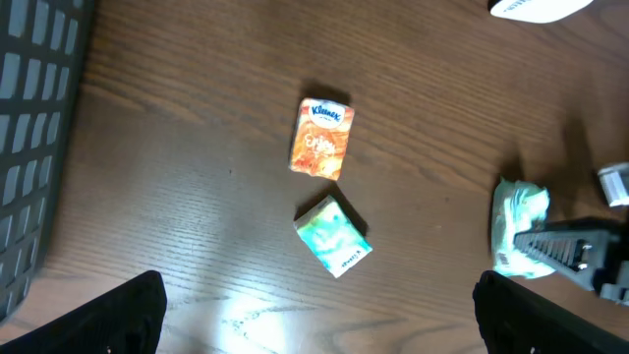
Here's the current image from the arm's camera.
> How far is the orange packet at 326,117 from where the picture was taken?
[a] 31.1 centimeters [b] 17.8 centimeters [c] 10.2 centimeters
a
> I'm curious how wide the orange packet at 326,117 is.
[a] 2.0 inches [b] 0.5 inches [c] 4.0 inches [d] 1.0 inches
a
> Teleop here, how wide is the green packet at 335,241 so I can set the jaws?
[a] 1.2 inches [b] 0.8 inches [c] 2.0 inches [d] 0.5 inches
c
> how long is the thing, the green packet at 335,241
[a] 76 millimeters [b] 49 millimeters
a
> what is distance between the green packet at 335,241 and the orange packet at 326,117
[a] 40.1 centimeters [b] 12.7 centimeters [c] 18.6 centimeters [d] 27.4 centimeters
b
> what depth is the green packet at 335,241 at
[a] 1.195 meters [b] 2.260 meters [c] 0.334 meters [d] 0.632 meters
c
